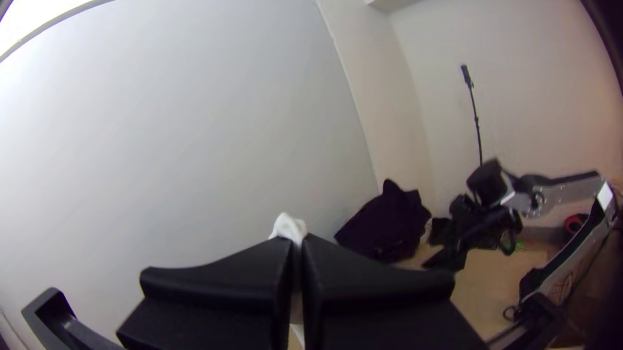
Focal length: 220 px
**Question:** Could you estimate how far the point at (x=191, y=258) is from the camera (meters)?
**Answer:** 0.585

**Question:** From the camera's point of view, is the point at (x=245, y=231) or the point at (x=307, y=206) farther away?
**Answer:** point at (x=307, y=206)

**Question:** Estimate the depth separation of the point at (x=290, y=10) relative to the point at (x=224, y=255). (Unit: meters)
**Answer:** 0.167

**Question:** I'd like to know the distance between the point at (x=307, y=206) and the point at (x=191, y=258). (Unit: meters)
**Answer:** 0.463

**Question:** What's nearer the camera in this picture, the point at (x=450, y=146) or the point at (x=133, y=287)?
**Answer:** point at (x=133, y=287)

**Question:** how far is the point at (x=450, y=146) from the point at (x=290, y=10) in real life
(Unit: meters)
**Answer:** 1.528

